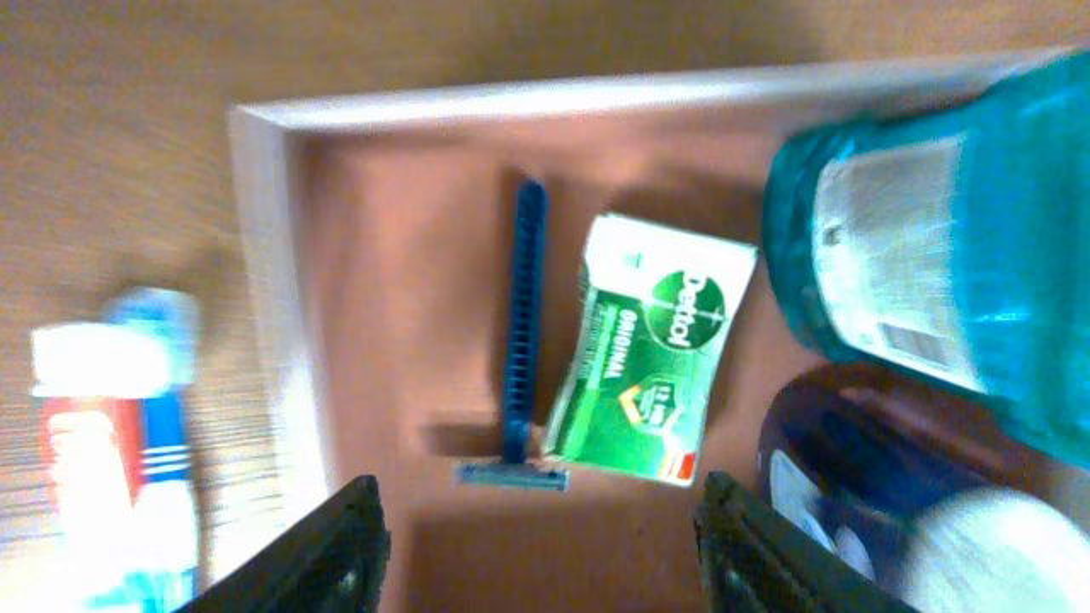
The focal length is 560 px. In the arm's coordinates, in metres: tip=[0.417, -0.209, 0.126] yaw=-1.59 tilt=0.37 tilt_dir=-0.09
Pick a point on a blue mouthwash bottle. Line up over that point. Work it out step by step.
Blue mouthwash bottle: at (929, 205)
Going straight down, the gripper lands at: (535, 371)
Gap right in the image ≈ 0.086 m
Gap up in the image ≈ 0.056 m
Image right, in the arm's axes = (cos(yaw), sin(yaw)) = (cos(-1.59), sin(-1.59)) = (-0.019, -1.000)
Image up, in the arm's axes = (-sin(yaw), cos(yaw)) = (1.000, -0.019)
Move = gap right * image right + gap up * image up = 0.086 * (-0.019, -1.000) + 0.056 * (1.000, -0.019) = (0.054, -0.087) m
Target = tip + move = (0.417, -0.209) + (0.054, -0.087) = (0.471, -0.296) m
Length of the move = sqrt(0.054^2 + (-0.087)^2) = 0.102 m
Lined up already (within 0.02 m)? 0.102 >= 0.02, so no
